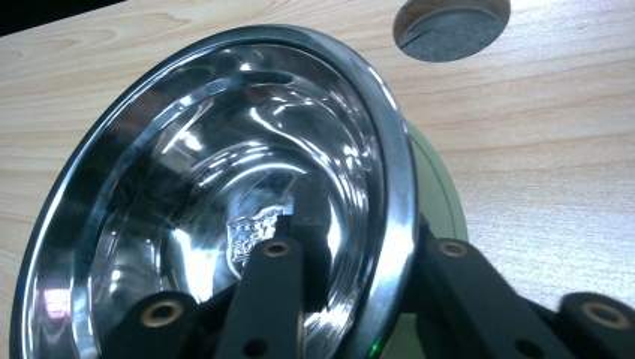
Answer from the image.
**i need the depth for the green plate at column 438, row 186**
~117 millimeters

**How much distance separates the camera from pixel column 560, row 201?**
~104 millimeters

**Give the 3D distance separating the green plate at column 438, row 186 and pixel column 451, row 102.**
~38 millimeters

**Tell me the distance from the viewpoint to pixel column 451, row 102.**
~131 millimeters

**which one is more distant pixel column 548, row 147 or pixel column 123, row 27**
Pixel column 123, row 27

